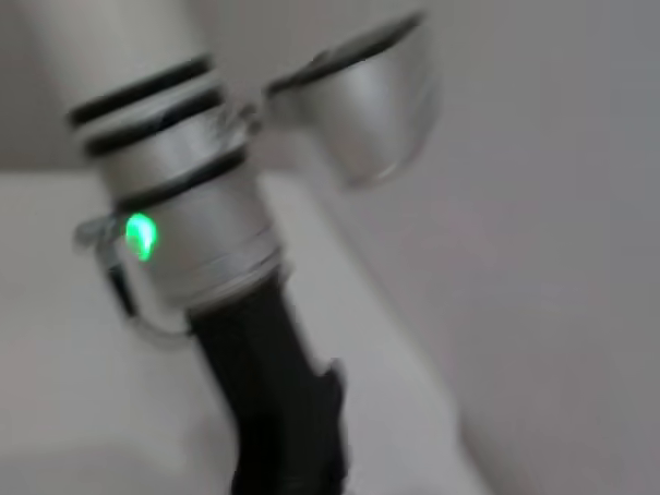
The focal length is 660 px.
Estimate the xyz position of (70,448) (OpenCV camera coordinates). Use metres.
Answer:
(-0.185, 0.144, 0.477)

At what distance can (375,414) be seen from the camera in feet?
1.861

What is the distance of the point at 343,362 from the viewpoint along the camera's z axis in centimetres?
60.7

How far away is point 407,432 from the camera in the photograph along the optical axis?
0.559 m

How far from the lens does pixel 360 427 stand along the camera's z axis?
552mm

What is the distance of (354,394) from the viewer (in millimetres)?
580

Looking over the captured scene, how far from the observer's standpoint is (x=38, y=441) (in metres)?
0.476

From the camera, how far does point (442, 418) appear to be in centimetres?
58.6

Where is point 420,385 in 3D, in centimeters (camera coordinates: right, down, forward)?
(8.3, 12.7, 60.7)

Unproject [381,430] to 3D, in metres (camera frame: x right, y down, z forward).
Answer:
(0.043, 0.154, 0.555)

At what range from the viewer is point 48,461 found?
465 millimetres

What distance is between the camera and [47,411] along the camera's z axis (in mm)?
496
